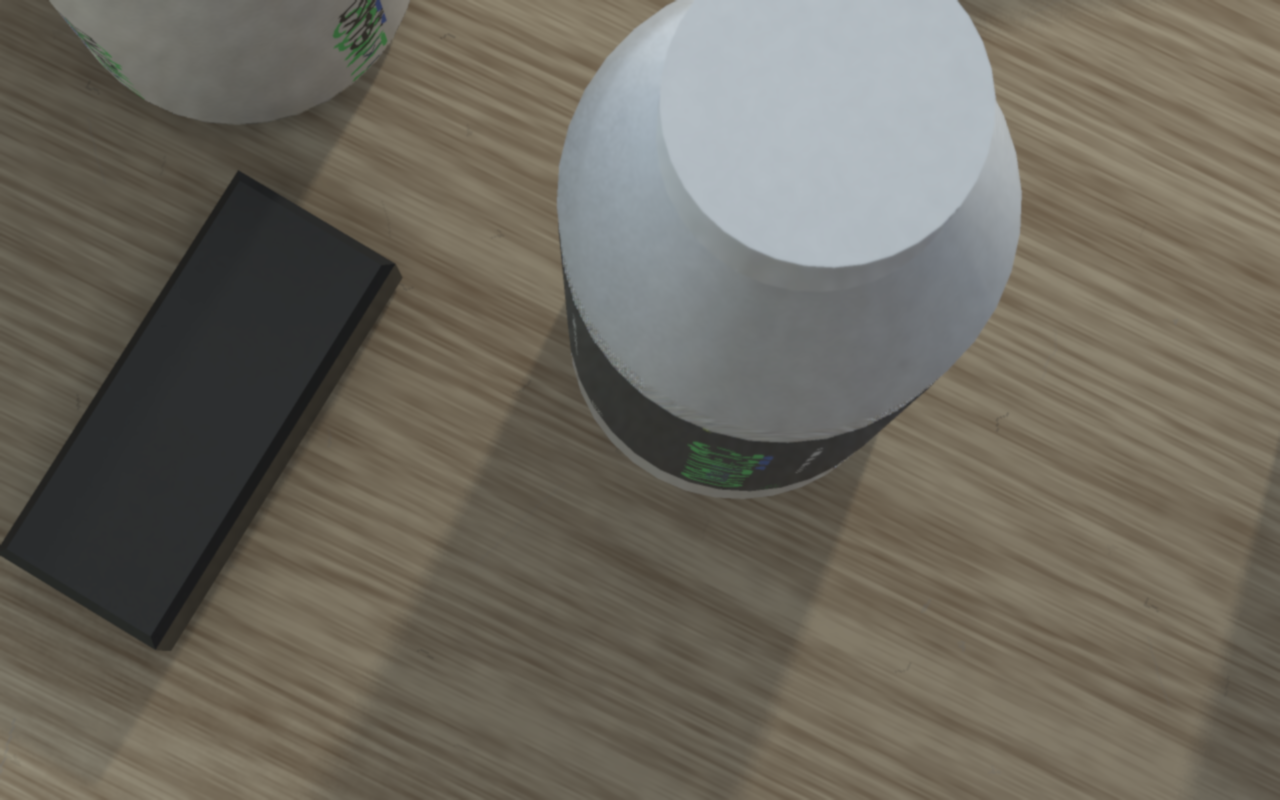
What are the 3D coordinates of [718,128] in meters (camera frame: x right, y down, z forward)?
(0.007, -0.024, 0.202)

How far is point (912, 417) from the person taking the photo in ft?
1.10

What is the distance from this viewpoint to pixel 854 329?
0.23 metres

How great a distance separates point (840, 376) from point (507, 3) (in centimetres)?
13.1

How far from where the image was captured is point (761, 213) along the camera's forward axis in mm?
201

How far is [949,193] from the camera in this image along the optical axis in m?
0.20

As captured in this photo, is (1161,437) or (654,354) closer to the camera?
(654,354)

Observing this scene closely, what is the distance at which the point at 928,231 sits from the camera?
0.20 m

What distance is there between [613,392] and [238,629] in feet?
0.28

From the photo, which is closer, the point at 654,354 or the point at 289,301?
the point at 654,354

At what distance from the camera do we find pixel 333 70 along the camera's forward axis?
324 millimetres

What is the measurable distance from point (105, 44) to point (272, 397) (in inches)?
2.11

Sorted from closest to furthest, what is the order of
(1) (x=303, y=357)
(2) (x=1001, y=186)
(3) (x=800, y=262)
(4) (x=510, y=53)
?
(3) (x=800, y=262) < (2) (x=1001, y=186) < (1) (x=303, y=357) < (4) (x=510, y=53)

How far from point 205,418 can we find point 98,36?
0.181ft

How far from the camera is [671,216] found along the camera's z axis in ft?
0.72

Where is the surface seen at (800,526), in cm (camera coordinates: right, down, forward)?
(2.4, 1.9, 33.4)

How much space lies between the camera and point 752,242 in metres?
0.20

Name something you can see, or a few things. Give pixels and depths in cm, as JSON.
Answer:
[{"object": "bottle", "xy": [780, 231], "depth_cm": 20.1}]
